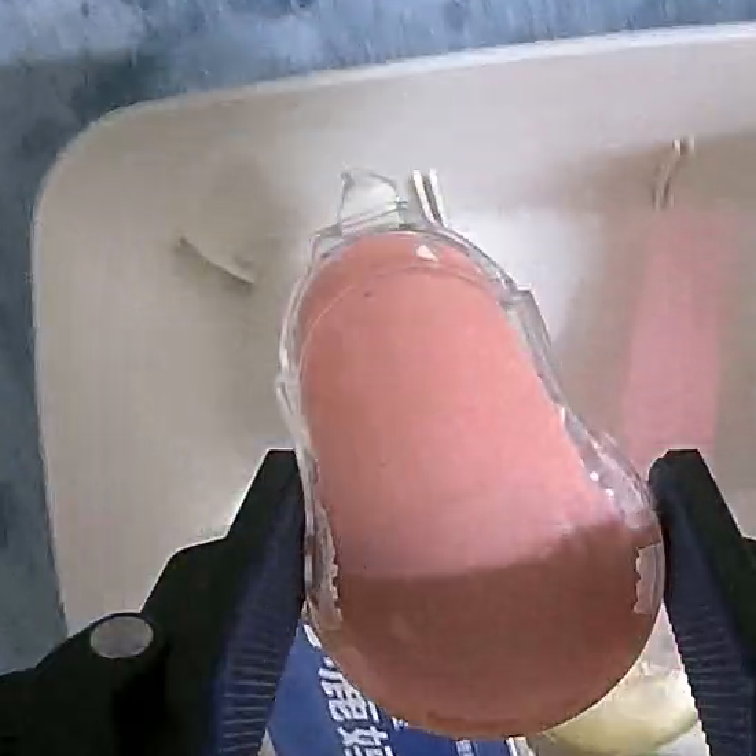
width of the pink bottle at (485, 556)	3.8 cm.
